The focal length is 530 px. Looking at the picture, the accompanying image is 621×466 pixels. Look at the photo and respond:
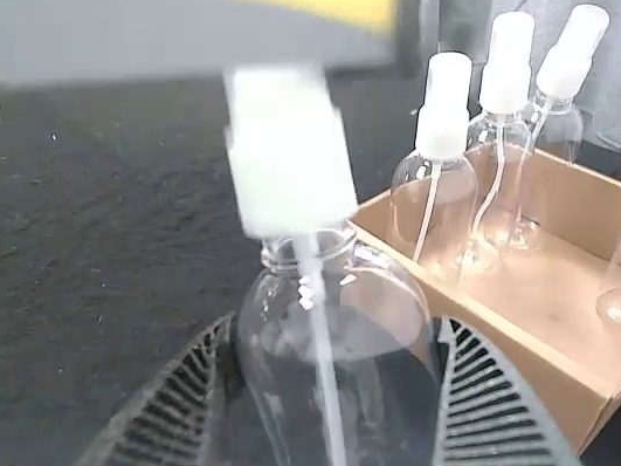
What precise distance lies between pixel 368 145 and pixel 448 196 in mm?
204

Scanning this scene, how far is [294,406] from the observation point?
114 millimetres

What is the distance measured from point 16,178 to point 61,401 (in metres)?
0.223

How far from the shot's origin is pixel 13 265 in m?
0.334

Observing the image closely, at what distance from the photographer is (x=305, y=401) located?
0.366ft

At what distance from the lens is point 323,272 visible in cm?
10.8

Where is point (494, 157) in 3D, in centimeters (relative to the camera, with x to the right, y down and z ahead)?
(10.0, -4.1, 28.8)

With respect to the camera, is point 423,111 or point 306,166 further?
point 423,111

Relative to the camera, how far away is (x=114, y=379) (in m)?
0.268

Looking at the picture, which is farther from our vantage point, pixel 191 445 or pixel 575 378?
pixel 575 378

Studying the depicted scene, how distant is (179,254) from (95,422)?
0.116 m

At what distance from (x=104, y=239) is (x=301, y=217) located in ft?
0.940

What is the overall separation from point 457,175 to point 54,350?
8.86 inches

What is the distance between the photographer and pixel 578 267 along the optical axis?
328mm

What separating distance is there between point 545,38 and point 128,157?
45.5 cm

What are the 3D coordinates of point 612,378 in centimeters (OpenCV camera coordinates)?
(15.2, 7.4, 26.3)

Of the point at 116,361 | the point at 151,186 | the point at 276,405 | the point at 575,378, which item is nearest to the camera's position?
the point at 276,405

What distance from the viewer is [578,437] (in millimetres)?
214

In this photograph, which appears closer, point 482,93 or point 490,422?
point 490,422

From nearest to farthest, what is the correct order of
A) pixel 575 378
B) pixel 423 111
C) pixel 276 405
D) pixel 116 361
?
pixel 276 405
pixel 575 378
pixel 423 111
pixel 116 361

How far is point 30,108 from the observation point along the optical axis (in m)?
0.507

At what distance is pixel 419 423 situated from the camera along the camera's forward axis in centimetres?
11.7

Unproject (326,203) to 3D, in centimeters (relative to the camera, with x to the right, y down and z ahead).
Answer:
(0.3, -0.5, 9.7)
